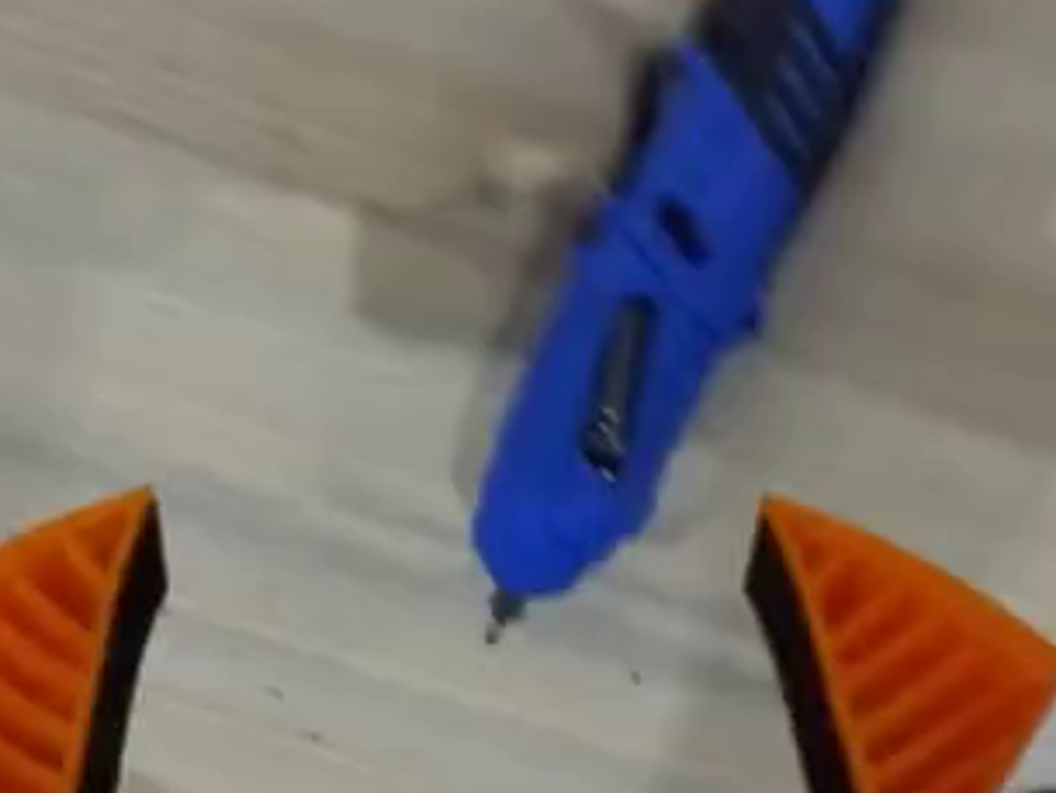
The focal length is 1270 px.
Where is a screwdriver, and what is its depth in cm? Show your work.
Location: (680, 278)
Edge pixels: (592, 214), (768, 296)
Span in the image = sqrt((768 - 592)**2 + (296 - 214)**2) = 194 px
Real span ~ 4.8 cm
Distance from the camera = focal length * real span / span in the image = 1270 * 4.8 / 194 = 31.4 cm
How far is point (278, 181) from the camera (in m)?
0.350
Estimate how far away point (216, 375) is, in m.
0.378
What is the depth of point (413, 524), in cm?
39.4
